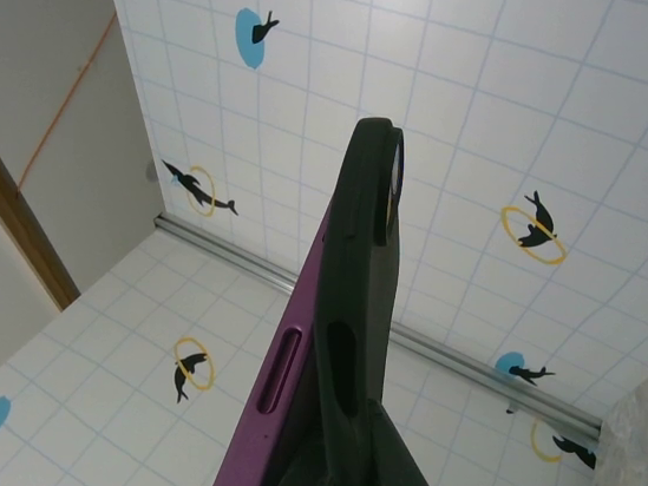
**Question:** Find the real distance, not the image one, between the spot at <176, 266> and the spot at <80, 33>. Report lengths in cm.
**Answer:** 134.7 cm.

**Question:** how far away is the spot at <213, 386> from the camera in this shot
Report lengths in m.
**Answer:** 0.805 m.

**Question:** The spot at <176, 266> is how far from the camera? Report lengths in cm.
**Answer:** 97.3 cm.

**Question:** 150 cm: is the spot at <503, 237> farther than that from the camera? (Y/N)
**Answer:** N.

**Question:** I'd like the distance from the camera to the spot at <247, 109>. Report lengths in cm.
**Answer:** 71.9 cm.

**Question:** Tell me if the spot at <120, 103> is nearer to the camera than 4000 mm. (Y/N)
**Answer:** Y.

